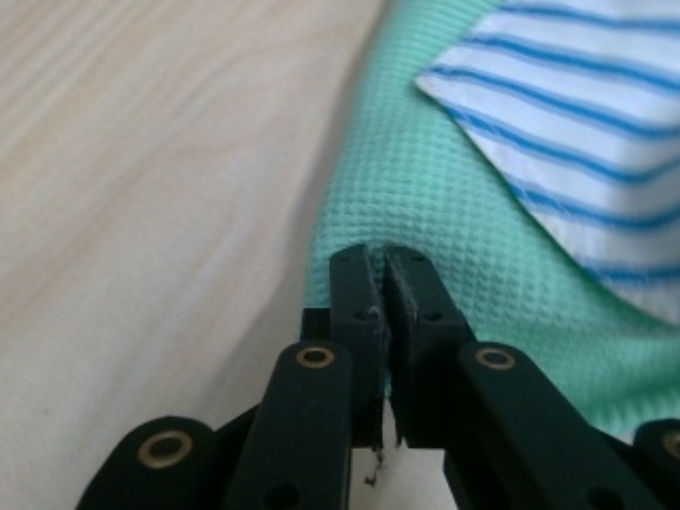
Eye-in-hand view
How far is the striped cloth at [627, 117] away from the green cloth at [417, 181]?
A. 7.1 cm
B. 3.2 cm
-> A
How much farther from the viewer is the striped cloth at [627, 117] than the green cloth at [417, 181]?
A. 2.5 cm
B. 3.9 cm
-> A
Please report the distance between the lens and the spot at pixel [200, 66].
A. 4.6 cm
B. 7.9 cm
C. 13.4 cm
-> C
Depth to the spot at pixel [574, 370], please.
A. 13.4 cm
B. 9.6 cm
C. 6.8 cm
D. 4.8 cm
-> B
